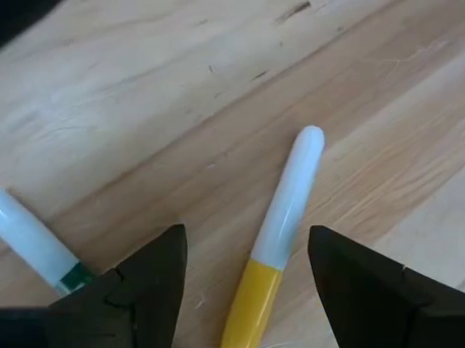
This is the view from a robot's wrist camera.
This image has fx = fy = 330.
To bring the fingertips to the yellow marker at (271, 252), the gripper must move 7mm right, 2mm down and 3mm back.
